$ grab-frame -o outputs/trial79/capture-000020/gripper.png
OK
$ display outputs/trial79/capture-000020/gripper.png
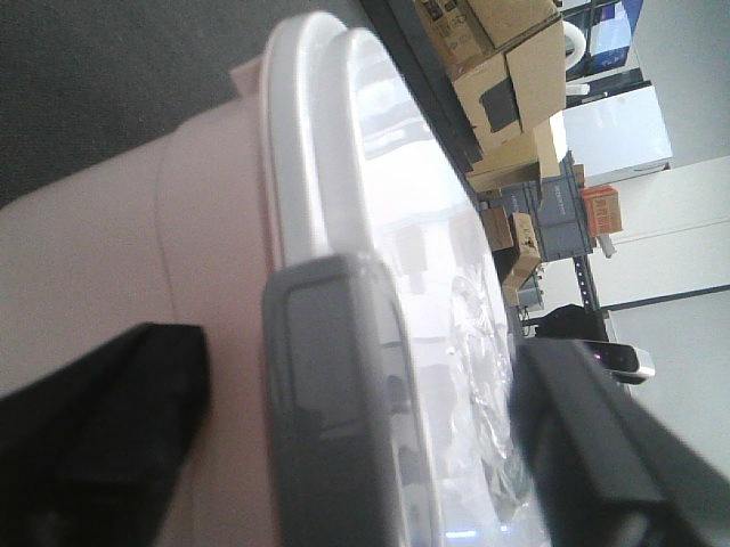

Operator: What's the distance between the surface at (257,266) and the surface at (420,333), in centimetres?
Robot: 5.6
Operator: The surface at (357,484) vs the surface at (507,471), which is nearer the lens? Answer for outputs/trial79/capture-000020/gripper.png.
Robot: surface at (357,484)
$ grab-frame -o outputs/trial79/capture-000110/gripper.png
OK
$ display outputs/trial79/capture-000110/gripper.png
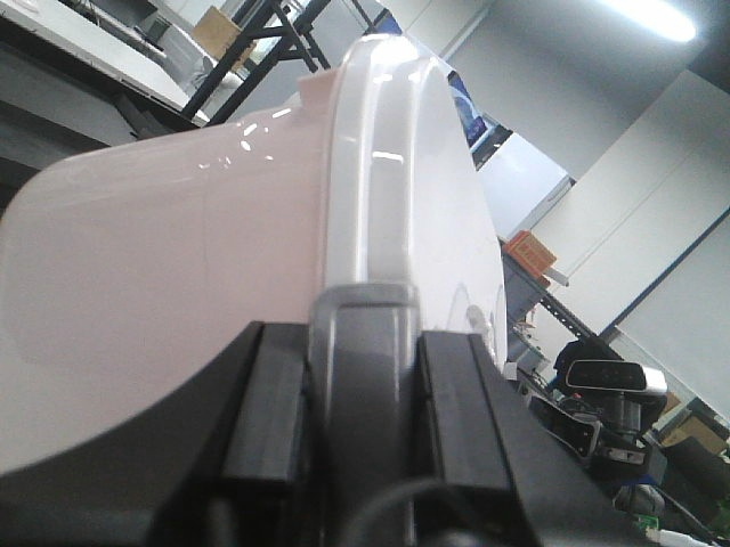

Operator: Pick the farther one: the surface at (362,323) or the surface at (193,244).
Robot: surface at (193,244)
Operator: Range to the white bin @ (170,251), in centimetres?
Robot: 14.6
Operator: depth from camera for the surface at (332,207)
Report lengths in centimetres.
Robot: 11.3
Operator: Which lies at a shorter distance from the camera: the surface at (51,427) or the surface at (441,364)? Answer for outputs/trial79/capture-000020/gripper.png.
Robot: surface at (51,427)
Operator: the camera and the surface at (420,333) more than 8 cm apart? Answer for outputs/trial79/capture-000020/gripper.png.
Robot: yes
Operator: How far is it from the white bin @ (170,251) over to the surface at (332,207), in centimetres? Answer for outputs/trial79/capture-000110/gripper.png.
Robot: 5.5
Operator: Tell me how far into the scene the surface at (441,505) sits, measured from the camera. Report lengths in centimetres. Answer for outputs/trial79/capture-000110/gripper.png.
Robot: 7.1
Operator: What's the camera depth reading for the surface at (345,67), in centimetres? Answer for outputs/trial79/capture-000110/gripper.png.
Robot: 13.7
